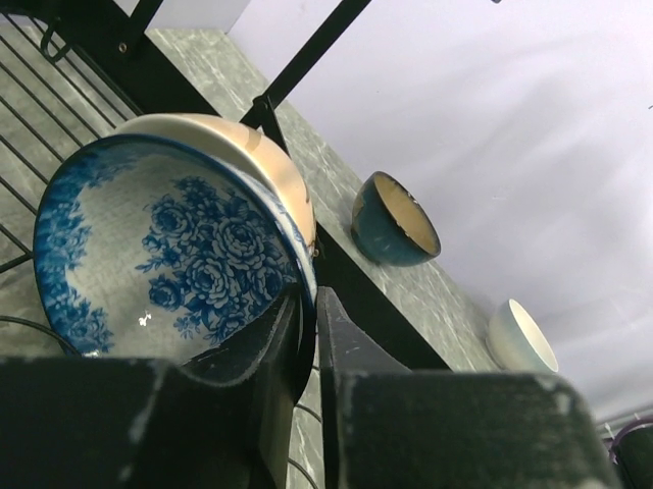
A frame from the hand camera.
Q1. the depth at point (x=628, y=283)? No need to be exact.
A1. approximately 66 cm

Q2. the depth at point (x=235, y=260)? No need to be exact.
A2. approximately 17 cm

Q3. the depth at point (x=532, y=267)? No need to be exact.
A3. approximately 68 cm

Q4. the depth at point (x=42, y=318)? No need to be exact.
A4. approximately 18 cm

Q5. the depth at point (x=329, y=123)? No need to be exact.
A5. approximately 63 cm

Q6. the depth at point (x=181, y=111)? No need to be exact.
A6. approximately 28 cm

